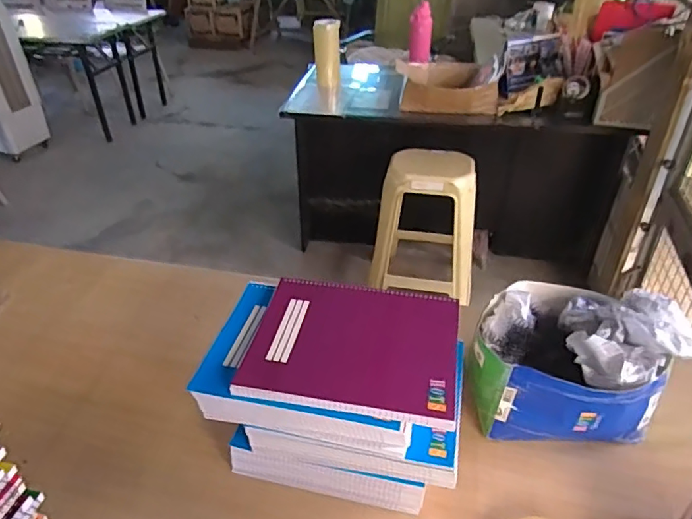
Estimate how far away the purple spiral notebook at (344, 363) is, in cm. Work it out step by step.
Opposite edges: (231, 379), (456, 417)
True size ≈ 27.8 cm
Size in pixels = √((456 − 231)² + (417 − 379)²) = 228 px
Focal length ≈ 520 px
Distance = focal length × true size / size in pixels = 520 × 27.8 / 228 = 63.4 cm
